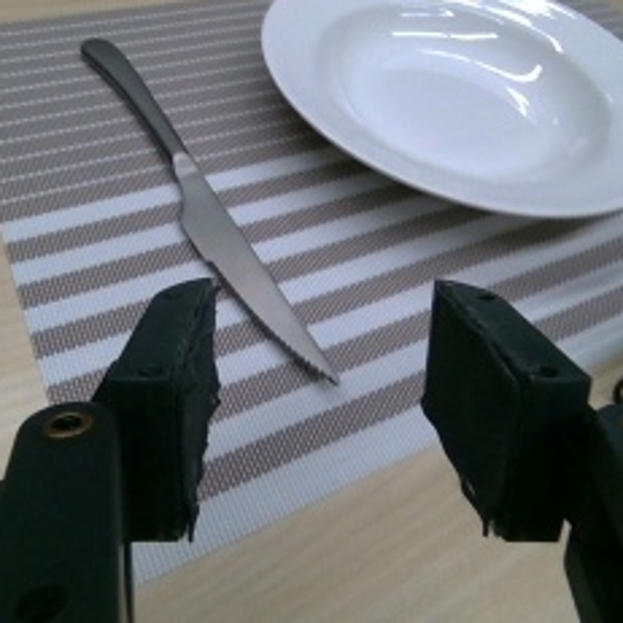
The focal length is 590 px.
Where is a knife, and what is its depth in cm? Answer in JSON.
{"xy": [203, 211], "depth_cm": 25.1}
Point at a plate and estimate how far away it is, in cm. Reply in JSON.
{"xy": [473, 90], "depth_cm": 32.9}
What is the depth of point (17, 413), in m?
0.191
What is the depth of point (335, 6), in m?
0.319
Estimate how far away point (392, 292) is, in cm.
24.1
